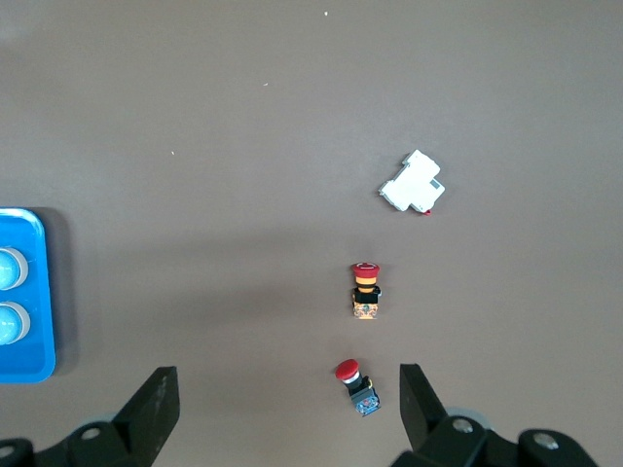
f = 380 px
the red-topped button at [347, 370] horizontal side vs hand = right
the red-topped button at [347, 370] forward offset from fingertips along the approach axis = 37.6cm
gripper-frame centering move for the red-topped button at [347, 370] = right by 6.4cm, then down by 18.6cm
